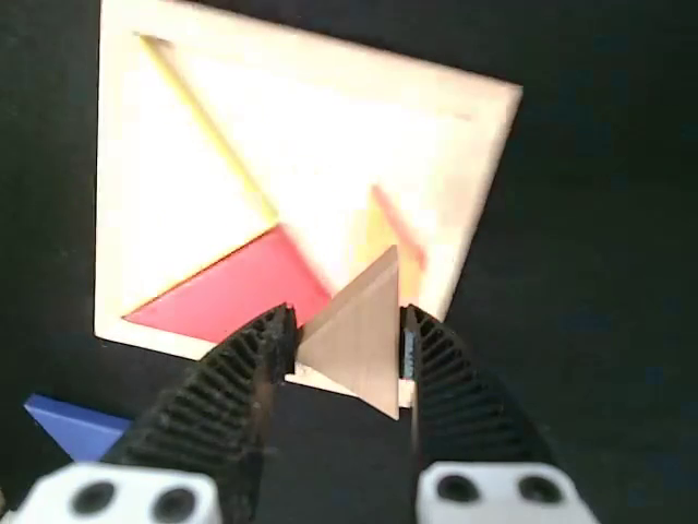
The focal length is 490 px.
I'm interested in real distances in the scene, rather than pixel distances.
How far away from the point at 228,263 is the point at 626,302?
0.471ft

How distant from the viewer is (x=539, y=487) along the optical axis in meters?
0.08

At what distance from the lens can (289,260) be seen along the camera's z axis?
0.575 ft

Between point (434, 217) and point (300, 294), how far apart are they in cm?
5.5

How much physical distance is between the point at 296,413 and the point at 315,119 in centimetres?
12.1

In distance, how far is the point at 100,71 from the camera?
0.508 ft

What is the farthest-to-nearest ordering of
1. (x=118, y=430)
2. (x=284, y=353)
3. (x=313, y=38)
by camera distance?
(x=118, y=430)
(x=313, y=38)
(x=284, y=353)

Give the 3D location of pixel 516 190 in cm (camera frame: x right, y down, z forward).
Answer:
(5.7, -2.1, 16.4)

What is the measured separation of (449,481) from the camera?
0.08 meters

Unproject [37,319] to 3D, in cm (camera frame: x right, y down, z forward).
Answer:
(-11.7, 2.5, 19.1)

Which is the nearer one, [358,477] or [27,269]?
[27,269]

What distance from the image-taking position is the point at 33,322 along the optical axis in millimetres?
192

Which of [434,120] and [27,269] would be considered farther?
[27,269]

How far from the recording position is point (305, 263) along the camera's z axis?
0.18 meters

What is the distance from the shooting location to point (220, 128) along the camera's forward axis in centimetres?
16.1

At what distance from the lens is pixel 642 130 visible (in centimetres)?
15.5

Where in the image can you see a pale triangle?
(360, 340)

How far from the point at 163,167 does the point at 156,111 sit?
1.8 centimetres
